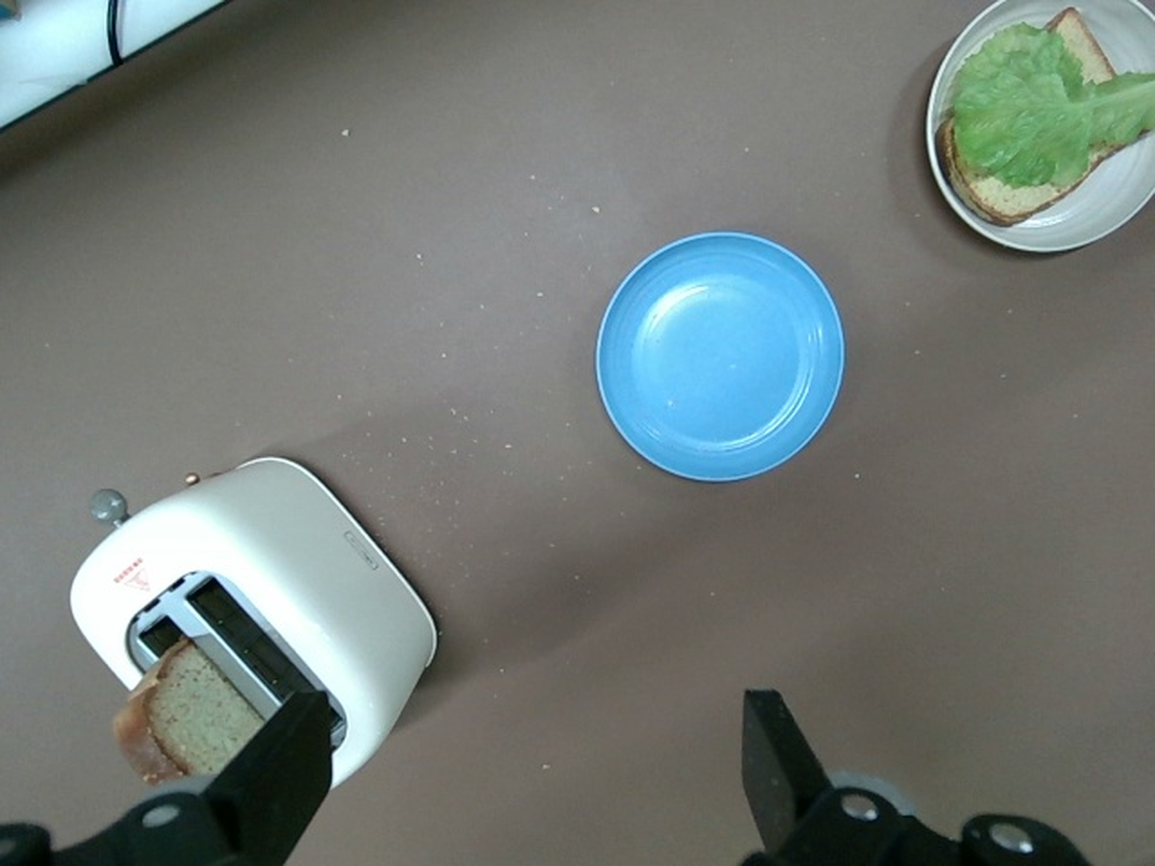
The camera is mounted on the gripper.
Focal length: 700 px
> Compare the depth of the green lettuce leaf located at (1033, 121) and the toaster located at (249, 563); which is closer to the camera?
The toaster
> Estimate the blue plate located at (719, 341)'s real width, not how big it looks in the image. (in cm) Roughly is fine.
20 centimetres
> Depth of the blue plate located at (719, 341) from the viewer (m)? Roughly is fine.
0.57 metres
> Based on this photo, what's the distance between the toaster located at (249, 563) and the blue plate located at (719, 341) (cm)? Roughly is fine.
38 centimetres
